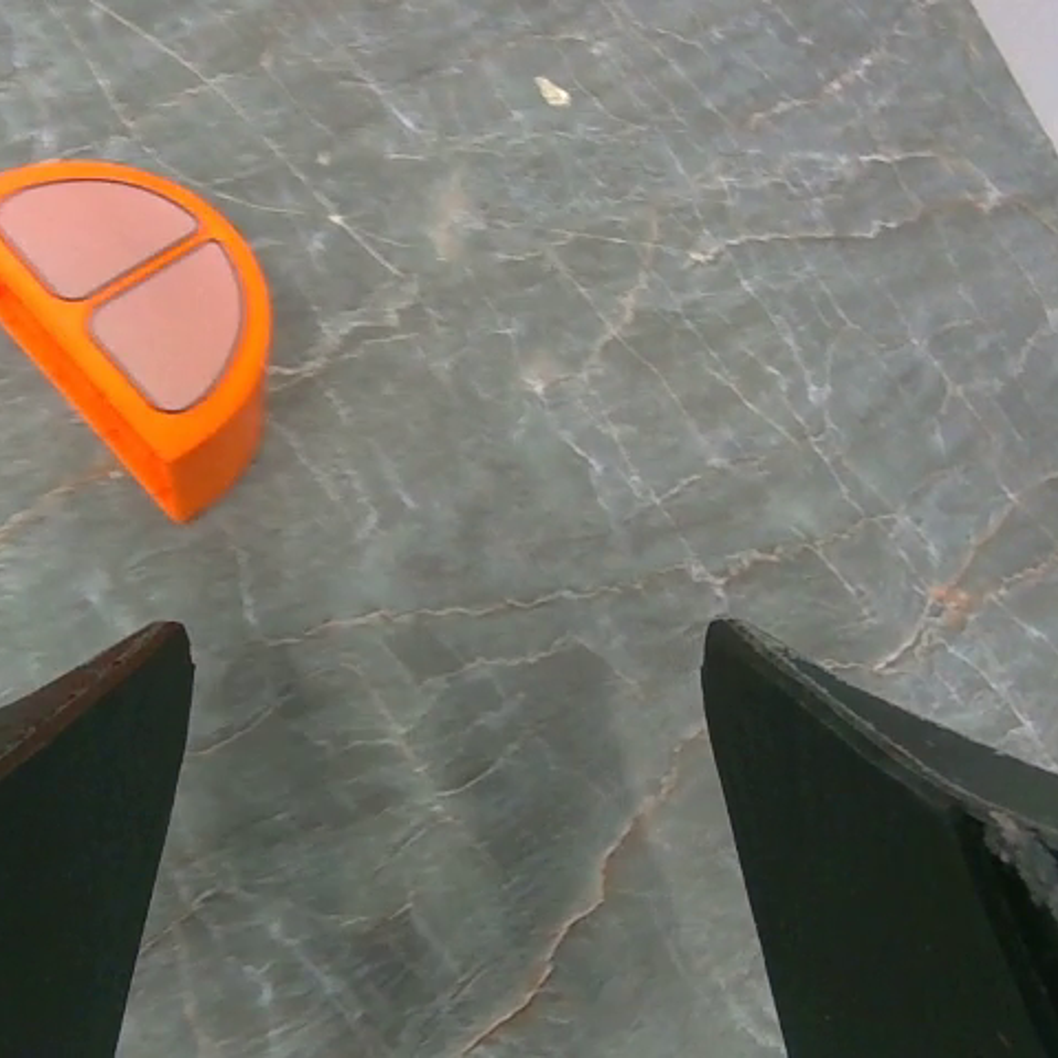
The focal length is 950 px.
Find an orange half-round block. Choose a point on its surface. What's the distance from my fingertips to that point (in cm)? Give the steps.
Where the fingertips would meet: pixel (450, 642), depth ≈ 14.9 cm
Orange half-round block: pixel (124, 309), depth ≈ 16.3 cm
Forward = object depth - fingertip depth = 16.3 - 14.9 = 1.4 cm
Right of the fingertips ≈ -5.6 cm
Down from the fingertips ≈ -5.6 cm
Straight-line distance = √(forward² + right² + down²) = √(1.4² + (-5.6)² + (-5.6)²) = 8.0 cm
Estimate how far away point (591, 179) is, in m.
0.235
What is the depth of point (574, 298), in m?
0.222
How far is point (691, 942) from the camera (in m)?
0.177
